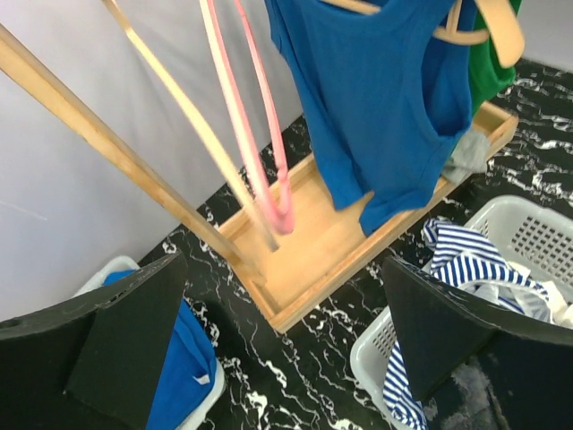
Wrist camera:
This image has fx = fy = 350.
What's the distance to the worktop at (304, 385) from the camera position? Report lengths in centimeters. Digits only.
56.3

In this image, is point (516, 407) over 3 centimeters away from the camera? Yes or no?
yes

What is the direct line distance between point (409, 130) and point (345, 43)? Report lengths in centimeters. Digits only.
13.4

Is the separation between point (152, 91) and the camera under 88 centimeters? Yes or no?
yes

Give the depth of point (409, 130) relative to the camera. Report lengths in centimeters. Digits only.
44.5

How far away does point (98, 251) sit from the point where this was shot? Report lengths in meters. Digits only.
0.697

